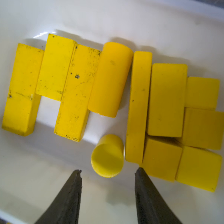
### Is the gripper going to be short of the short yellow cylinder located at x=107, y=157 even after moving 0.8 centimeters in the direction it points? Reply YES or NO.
YES.

